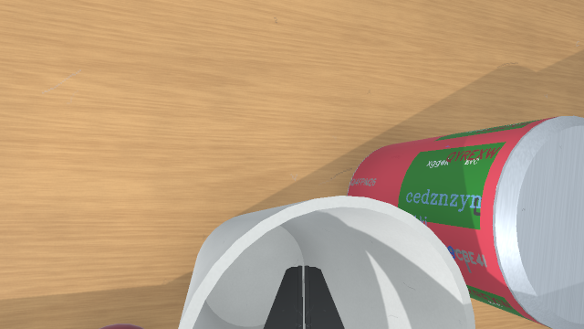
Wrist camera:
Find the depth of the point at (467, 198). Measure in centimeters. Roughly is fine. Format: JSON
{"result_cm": 13}
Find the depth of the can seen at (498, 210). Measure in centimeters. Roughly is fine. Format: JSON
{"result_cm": 12}
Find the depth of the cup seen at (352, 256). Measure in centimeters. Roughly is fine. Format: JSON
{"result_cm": 16}
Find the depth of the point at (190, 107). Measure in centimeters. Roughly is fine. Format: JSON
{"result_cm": 19}
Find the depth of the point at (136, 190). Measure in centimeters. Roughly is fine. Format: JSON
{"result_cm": 18}
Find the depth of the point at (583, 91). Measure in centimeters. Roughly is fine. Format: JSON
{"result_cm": 29}
